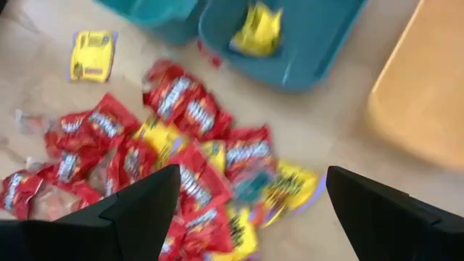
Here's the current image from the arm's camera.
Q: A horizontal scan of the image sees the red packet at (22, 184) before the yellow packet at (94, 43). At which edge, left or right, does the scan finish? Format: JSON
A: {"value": "right"}
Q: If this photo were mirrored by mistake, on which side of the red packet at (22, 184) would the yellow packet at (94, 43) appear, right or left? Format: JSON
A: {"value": "left"}
